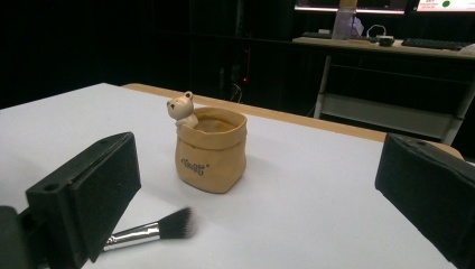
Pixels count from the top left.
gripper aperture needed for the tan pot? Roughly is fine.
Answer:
76 millimetres
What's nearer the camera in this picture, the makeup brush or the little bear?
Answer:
the makeup brush
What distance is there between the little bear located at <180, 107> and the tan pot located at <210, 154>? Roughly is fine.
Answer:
56 millimetres
